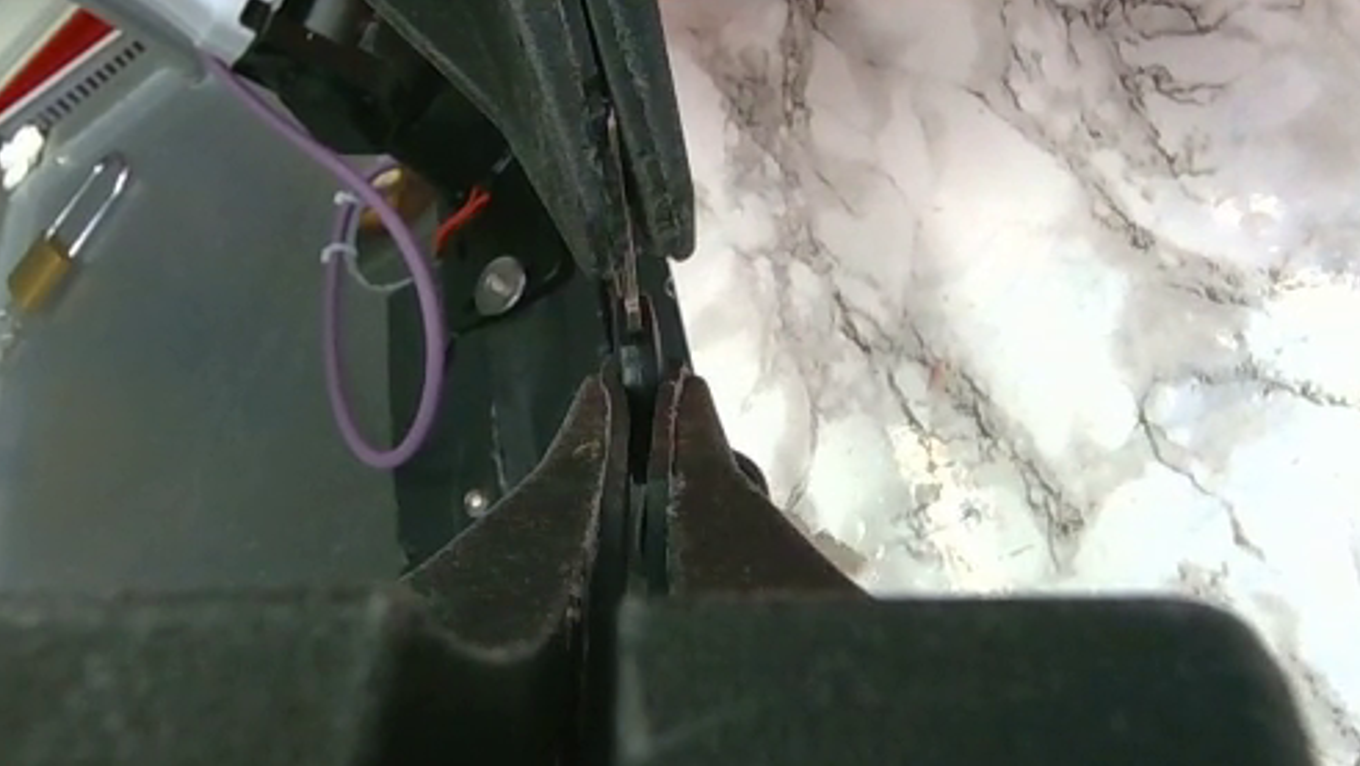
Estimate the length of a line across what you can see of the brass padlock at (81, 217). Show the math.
True size: about 12.8 cm
Endpoints: (13, 306), (123, 164)
Size in the image = sqrt((123 - 13)^2 + (306 - 164)^2) = 180 px
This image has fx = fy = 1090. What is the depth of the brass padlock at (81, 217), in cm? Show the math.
Depth = focal length * true size / size in the image = 1090 * 12.8 / 180 = 77.5 cm
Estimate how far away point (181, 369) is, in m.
0.64
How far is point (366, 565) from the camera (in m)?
0.48
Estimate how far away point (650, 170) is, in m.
0.12
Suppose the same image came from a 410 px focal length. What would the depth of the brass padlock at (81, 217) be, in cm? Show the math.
Depth = focal length * true size / size in the image = 410 * 12.8 / 180 = 29.2 cm
